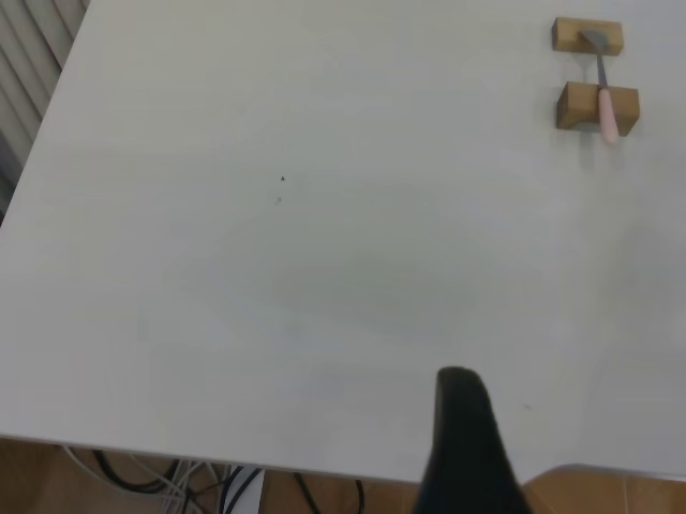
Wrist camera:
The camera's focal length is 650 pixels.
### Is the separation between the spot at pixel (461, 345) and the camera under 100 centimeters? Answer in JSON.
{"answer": true}

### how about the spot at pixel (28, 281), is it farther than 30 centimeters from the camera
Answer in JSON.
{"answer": true}

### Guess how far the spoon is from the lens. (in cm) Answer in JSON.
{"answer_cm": 55.2}

